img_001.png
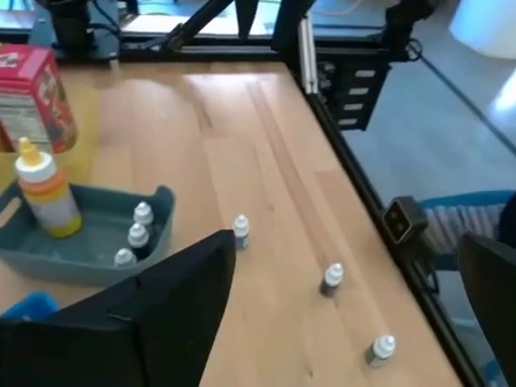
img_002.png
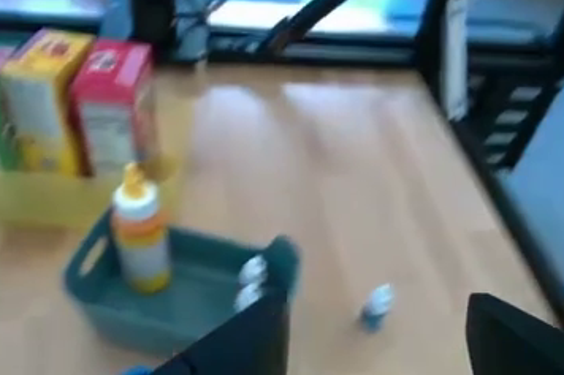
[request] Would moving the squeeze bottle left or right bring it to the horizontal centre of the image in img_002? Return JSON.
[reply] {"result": "right"}
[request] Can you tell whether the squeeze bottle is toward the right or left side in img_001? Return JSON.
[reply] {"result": "left"}
